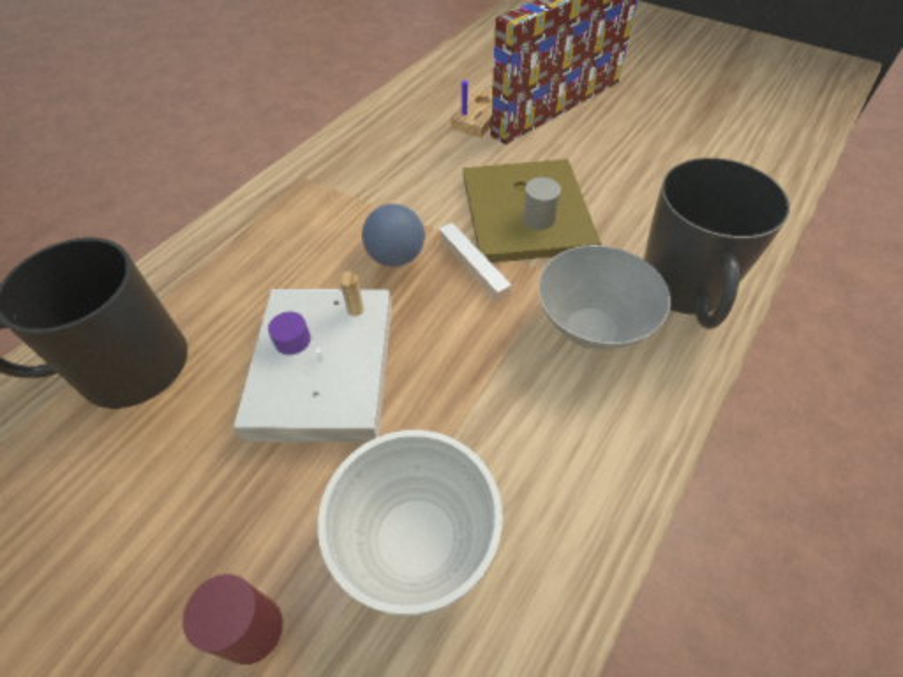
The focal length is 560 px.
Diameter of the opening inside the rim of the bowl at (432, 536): 10.0 cm
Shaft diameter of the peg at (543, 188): 3.2 cm
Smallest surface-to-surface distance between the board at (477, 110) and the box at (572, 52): 0.8 cm
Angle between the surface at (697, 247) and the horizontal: 87°
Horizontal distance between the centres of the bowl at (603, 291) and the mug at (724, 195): 10.6 cm
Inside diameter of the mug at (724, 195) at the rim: 9.0 cm
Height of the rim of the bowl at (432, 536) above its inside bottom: 4.8 cm
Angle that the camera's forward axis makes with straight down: 36°
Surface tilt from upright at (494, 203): 90°
